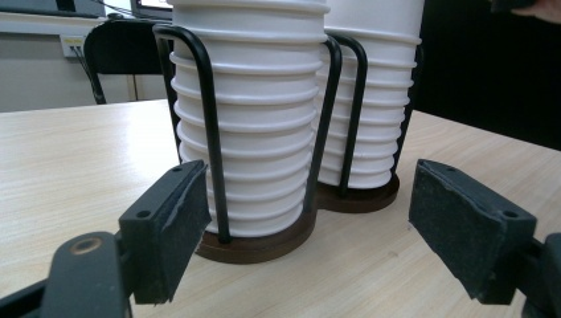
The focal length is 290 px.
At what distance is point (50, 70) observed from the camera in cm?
121.0

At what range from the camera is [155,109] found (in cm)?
44.2

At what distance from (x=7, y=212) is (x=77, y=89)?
53.31 inches

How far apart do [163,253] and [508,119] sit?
33.87 inches

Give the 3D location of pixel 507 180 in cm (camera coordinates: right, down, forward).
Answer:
(24.3, 2.3, 30.5)

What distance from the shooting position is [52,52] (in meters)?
1.189

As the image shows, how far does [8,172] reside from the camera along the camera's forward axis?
0.247m

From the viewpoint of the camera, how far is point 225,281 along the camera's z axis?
16.2cm

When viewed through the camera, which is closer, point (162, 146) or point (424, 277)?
point (424, 277)

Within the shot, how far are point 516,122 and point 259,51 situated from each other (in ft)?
2.613

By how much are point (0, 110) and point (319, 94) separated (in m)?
1.536

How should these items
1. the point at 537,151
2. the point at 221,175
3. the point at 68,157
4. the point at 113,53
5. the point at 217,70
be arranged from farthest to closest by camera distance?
the point at 113,53 → the point at 537,151 → the point at 68,157 → the point at 221,175 → the point at 217,70

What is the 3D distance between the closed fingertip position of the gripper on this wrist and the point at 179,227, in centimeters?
5.3

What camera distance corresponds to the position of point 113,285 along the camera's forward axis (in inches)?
2.07

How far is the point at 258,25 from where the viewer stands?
0.127 metres

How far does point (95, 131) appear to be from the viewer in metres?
0.345

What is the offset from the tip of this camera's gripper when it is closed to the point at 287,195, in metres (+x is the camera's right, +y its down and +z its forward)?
(-0.005, 0.015, 0.064)

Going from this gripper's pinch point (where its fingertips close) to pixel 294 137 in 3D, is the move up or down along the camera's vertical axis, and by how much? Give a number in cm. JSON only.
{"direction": "up", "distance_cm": 2.0}

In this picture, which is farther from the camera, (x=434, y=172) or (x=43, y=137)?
(x=43, y=137)

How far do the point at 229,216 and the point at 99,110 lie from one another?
1.170ft

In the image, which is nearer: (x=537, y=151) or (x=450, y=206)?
(x=450, y=206)

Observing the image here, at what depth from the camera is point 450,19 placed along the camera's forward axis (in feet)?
2.397

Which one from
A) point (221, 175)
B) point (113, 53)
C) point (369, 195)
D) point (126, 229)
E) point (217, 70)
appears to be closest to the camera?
point (126, 229)

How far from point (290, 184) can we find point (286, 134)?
0.035 meters

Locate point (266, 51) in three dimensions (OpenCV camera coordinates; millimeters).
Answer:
(-7, -50, 133)

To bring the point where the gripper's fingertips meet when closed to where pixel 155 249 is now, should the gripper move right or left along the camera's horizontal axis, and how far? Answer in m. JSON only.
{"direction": "left", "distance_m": 0.039}

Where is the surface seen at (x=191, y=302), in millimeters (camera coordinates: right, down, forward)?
(-46, 74, 148)
